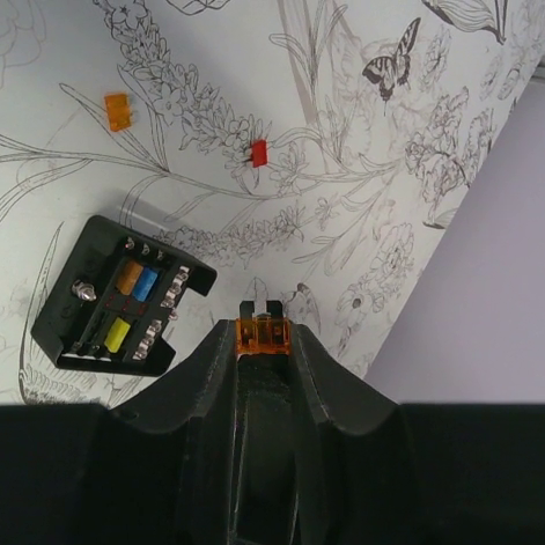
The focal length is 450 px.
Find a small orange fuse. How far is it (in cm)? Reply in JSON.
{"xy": [118, 104], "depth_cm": 24.4}
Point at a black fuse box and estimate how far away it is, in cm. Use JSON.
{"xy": [123, 281], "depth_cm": 26.1}
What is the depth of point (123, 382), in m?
0.338
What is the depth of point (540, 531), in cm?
2.9
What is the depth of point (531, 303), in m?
0.685
